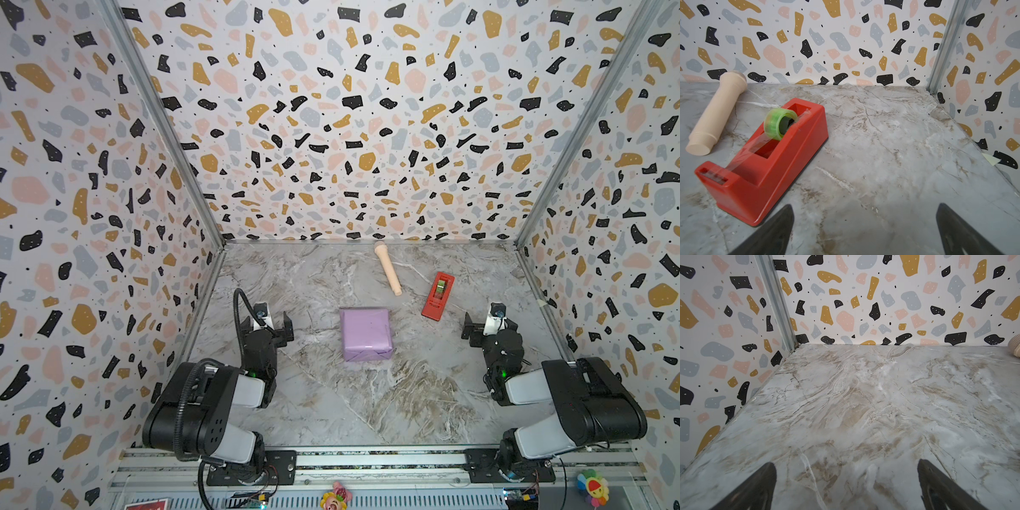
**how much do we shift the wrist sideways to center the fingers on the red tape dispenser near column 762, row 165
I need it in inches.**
4.4 inches to the left

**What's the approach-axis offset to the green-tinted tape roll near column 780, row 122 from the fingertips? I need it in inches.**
approximately 4.3 inches

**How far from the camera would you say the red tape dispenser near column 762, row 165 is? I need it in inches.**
approximately 6.3 inches

